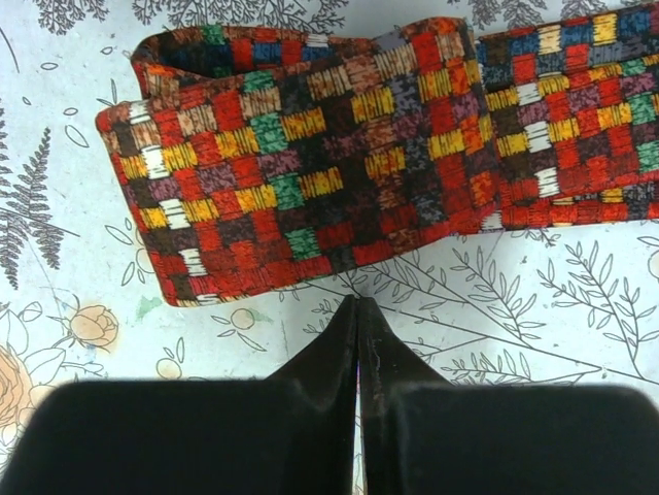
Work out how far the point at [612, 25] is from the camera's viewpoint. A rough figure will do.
The point at [612, 25] has a depth from the camera of 12 centimeters.

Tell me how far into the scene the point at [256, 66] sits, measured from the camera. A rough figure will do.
The point at [256, 66] lies at roughly 11 centimeters from the camera.

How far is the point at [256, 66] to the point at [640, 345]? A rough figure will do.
The point at [256, 66] and the point at [640, 345] are 15 centimeters apart.

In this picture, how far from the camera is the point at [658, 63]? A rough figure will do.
From the lens, the point at [658, 63] is about 11 centimeters away.

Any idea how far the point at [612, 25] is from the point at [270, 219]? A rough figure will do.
Measured in 3D, the distance from the point at [612, 25] to the point at [270, 219] is 11 centimeters.

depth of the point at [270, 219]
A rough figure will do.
Along the camera's viewing axis, the point at [270, 219] is 10 centimeters out.

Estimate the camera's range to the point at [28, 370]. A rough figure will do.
Relative to the camera, the point at [28, 370] sits at a depth of 18 centimeters.

